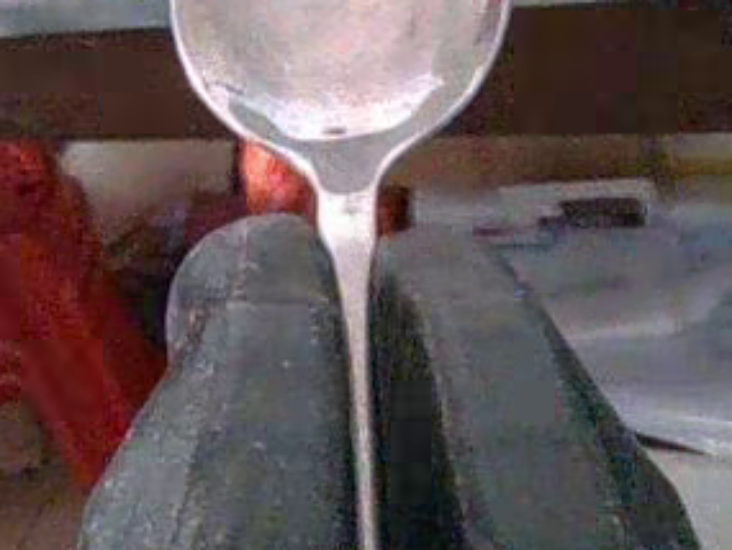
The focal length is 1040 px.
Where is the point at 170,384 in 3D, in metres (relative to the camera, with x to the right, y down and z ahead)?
(-0.014, 0.008, 0.075)

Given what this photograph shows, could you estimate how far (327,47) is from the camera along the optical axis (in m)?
0.114

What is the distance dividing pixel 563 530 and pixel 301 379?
0.020 meters

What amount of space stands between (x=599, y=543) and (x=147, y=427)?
3.0 cm

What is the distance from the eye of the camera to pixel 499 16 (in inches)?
4.66

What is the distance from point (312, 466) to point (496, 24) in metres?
0.069

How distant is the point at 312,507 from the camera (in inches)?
2.46

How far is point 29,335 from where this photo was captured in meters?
0.820

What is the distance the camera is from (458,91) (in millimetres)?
114

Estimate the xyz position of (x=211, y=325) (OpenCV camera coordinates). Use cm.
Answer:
(-1.2, 0.4, 8.2)

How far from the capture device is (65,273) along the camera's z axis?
0.819 metres

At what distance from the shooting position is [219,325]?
81 mm

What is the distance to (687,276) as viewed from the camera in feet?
3.081

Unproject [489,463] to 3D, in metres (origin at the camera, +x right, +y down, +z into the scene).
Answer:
(0.007, 0.012, 0.066)

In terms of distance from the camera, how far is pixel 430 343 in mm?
76

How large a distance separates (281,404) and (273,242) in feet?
0.115

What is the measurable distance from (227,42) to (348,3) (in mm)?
14
